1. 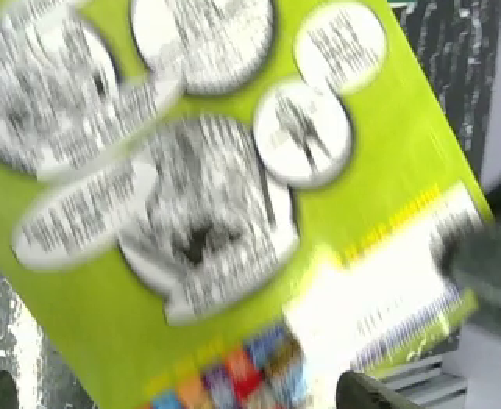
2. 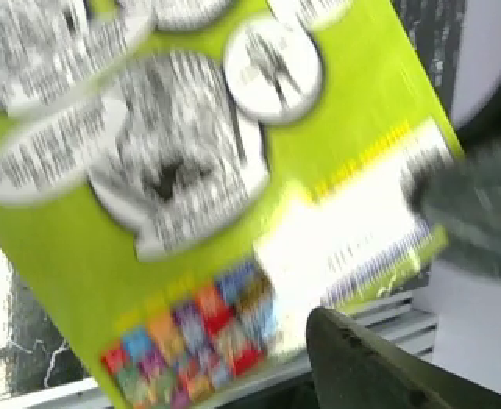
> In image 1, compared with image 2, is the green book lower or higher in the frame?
lower
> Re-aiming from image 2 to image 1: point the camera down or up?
up
